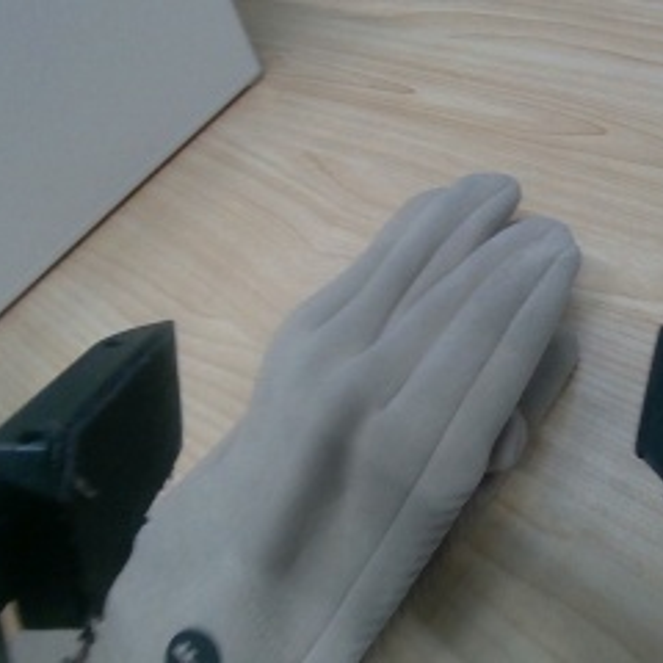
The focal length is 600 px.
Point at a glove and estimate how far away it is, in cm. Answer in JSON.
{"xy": [410, 379], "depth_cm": 16.7}
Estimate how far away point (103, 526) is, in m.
0.074
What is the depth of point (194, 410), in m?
0.228
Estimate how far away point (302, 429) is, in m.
0.161
